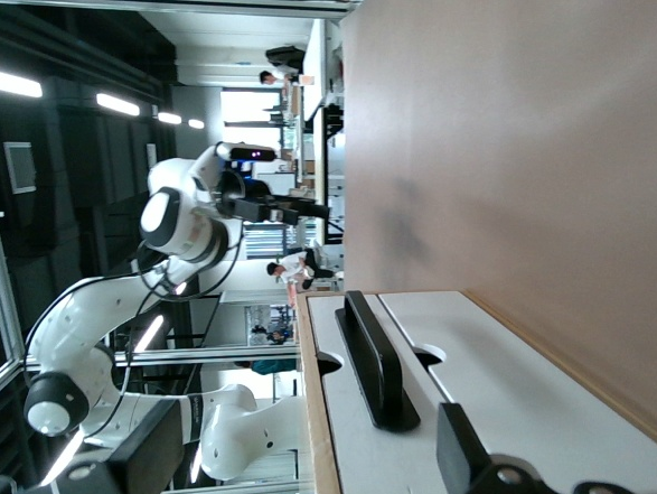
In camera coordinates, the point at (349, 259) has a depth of 1462 mm.
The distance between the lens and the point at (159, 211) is 660 mm.
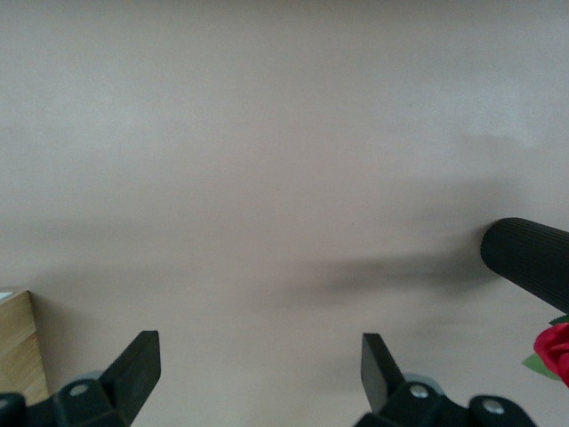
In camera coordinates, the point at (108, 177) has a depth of 535 mm.
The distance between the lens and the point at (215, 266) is 564 mm.
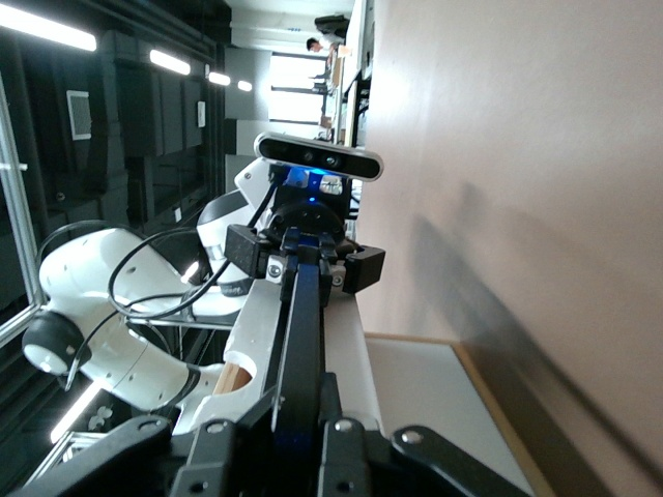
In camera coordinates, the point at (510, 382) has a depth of 294 mm.
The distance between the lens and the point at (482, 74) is 382 mm.
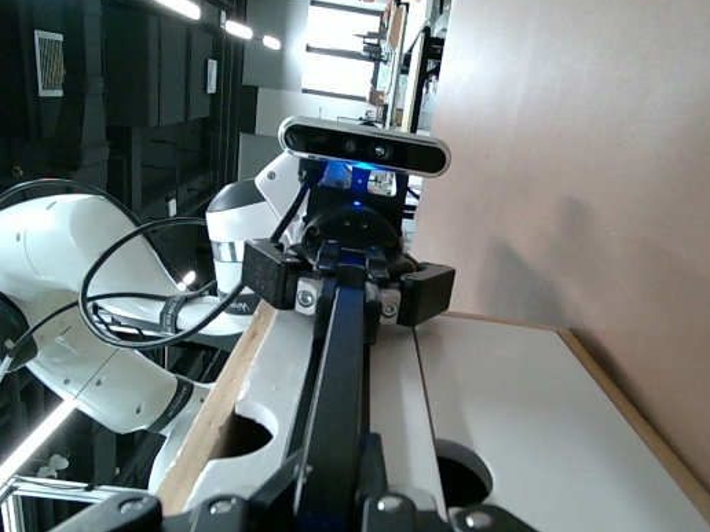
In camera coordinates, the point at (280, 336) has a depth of 257 mm.
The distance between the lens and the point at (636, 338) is 282 mm.
